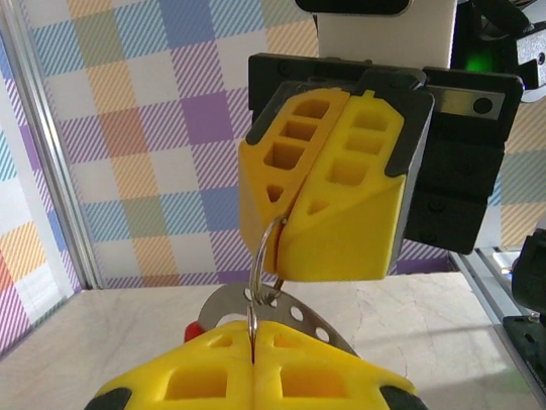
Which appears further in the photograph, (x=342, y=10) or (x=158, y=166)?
(x=158, y=166)

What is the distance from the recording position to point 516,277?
0.393 metres

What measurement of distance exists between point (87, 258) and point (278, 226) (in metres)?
0.848

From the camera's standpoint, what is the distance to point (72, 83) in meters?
0.741

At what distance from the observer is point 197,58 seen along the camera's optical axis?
69.2 centimetres

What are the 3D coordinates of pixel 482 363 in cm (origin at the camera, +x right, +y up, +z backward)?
(23.4, -17.6, -45.7)

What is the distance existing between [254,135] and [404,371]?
16.83 inches

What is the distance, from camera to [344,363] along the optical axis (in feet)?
0.237

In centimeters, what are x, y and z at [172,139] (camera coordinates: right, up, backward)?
(-19.4, 12.5, -74.7)

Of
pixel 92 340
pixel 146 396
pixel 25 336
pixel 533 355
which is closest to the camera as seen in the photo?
pixel 146 396

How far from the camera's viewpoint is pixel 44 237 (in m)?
0.765

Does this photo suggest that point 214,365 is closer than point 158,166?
Yes

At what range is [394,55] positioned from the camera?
6.10 inches

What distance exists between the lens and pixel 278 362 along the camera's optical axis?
72 mm

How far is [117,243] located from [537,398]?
0.743 metres

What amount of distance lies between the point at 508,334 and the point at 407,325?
0.375 feet

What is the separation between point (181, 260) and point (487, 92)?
0.750 meters

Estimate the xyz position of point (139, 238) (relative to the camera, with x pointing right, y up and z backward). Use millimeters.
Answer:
(-283, -72, -826)

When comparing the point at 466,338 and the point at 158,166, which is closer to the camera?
the point at 466,338

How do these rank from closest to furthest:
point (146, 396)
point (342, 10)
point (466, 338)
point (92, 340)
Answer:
point (146, 396), point (342, 10), point (466, 338), point (92, 340)

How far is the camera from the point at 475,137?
0.487 feet

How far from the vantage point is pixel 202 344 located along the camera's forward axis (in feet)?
0.257

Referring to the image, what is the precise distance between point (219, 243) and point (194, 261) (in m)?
0.071
